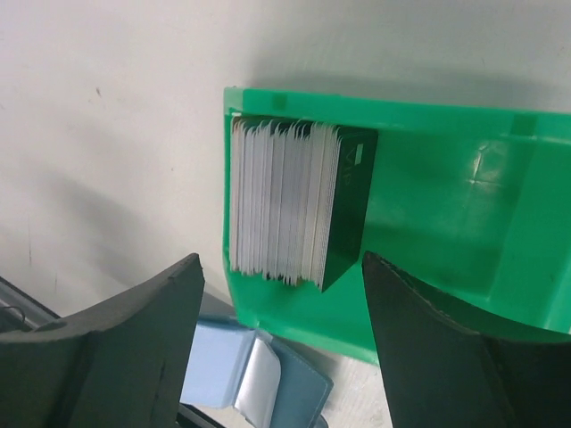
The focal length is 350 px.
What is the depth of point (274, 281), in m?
0.21
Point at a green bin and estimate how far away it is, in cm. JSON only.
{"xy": [446, 205], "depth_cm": 20.6}
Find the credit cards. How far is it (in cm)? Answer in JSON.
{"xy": [284, 203], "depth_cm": 18.1}
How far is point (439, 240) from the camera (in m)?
0.21
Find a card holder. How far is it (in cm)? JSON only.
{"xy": [254, 384], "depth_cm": 30.3}
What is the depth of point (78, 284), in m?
0.37
